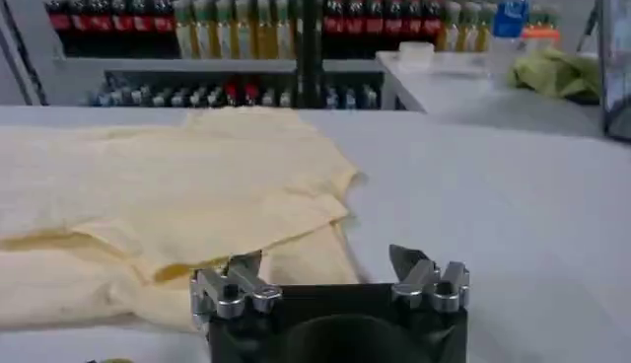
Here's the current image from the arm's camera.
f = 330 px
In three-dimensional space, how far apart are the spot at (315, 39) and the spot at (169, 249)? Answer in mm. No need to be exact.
approximately 1012 millimetres

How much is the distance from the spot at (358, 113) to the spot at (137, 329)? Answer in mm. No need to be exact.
approximately 440 millimetres

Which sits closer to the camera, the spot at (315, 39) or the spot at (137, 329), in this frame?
the spot at (137, 329)

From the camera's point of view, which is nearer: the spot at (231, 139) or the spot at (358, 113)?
the spot at (231, 139)

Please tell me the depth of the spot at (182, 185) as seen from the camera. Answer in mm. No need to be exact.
approximately 339 millimetres

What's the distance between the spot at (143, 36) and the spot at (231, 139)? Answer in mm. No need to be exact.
approximately 1042 millimetres

